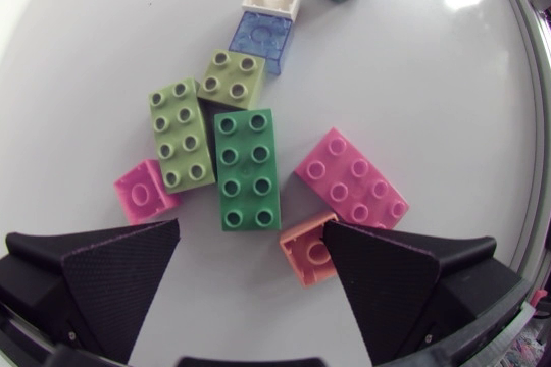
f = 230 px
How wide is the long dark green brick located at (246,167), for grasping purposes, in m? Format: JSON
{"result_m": 0.030}
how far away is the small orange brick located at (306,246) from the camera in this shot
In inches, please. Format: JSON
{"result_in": 4.5}
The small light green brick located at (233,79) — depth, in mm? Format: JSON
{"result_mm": 119}
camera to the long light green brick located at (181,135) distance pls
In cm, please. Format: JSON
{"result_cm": 12.3}
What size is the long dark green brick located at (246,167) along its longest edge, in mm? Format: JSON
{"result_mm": 60}
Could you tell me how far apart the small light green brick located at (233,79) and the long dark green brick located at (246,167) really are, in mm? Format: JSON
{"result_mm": 48}
